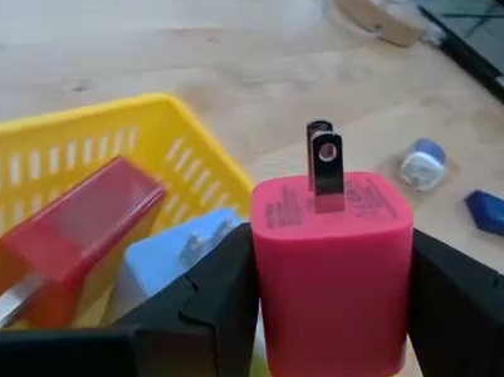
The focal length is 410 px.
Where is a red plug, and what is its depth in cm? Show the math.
Pixel: (331, 220)
Edge pixels: (256, 262), (411, 242)
Size in pixels = sqrt((411 - 256)**2 + (262 - 242)**2) = 156 px
Physical size ~ 3.1 cm
Depth = focal length * physical size / size in pixels = 410 * 3.1 / 156 = 8.1 cm
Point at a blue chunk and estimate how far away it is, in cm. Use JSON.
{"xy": [502, 219], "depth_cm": 34.4}
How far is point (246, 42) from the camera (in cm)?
38.1
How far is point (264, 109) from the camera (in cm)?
32.1
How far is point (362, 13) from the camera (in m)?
0.549
